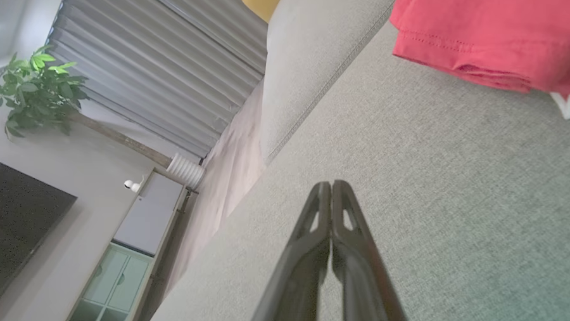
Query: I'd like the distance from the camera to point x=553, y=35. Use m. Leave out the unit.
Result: 0.11
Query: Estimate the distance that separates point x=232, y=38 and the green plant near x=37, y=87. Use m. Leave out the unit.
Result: 1.85
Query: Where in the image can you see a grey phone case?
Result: No grey phone case visible.
